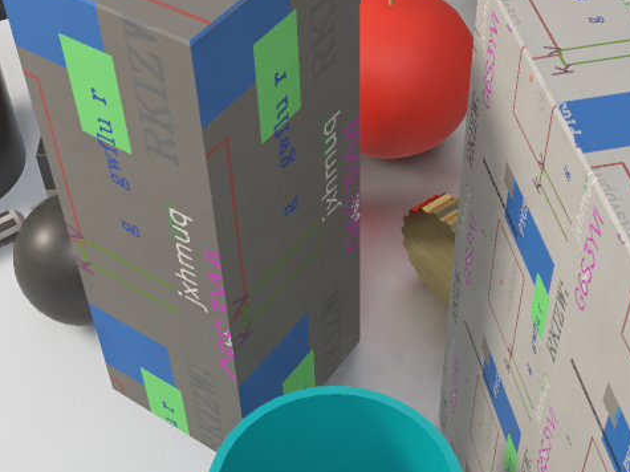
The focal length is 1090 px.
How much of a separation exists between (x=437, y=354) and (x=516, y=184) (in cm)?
18.0

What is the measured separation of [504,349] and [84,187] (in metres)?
0.140

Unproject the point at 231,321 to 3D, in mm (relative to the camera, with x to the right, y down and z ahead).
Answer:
(-27, 27, 346)

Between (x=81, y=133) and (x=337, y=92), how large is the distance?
8.0 centimetres

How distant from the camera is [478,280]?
1.087 feet

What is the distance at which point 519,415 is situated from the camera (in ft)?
1.013

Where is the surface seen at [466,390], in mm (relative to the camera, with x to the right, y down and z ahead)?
(51, 52, 370)

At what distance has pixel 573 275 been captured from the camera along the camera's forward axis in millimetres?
246

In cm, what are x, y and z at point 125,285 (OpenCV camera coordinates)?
(-6.5, 1.7, 37.2)

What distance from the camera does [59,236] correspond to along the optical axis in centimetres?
42.4

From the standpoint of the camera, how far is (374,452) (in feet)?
1.114

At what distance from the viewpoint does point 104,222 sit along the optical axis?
35.2 cm

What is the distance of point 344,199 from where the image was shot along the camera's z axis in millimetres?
381

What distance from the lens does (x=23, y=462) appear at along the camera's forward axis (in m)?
0.418

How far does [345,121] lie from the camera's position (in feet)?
1.170
